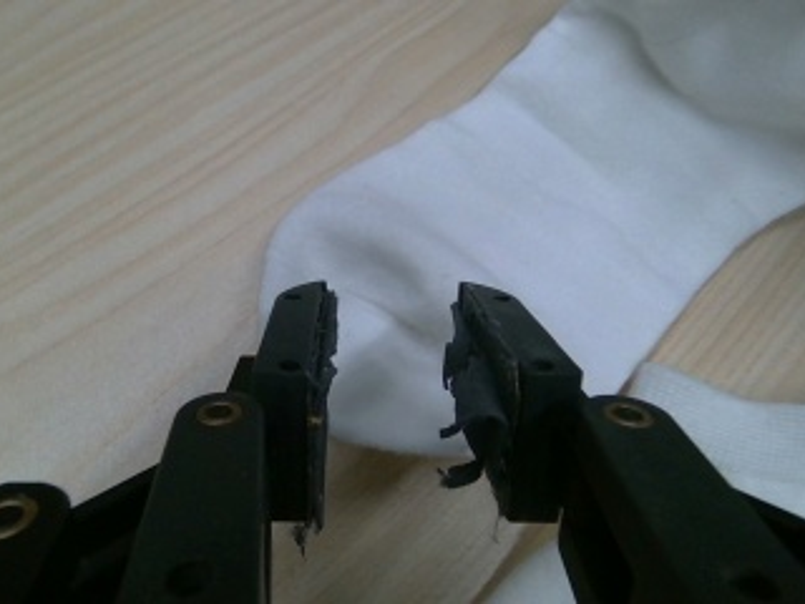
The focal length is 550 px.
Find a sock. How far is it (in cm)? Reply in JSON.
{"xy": [662, 127], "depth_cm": 15.7}
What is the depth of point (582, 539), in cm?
7.1
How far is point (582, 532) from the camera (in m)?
0.071
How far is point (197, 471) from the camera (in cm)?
6.0
